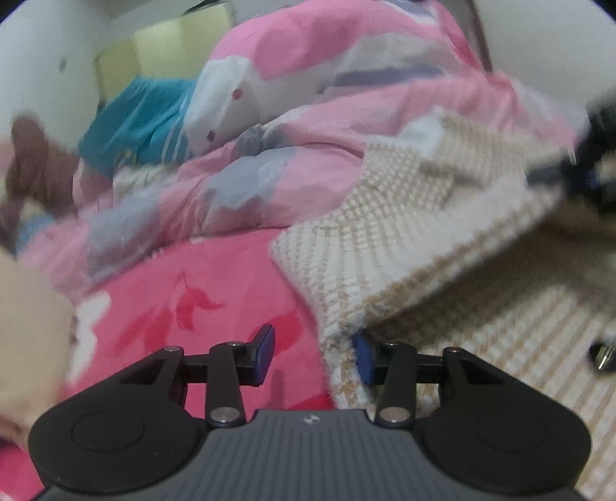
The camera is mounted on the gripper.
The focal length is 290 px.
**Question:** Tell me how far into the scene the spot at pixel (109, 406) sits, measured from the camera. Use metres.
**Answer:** Looks like 0.054 m.

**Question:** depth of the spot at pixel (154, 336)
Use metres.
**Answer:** I'd say 0.249 m.

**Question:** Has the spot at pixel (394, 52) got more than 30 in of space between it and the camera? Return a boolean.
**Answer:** False

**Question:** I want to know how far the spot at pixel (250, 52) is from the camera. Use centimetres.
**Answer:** 44.0 cm, roughly.

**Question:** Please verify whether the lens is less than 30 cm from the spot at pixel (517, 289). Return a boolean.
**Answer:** True

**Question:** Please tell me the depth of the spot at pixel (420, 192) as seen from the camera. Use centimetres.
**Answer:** The depth is 32.8 cm.

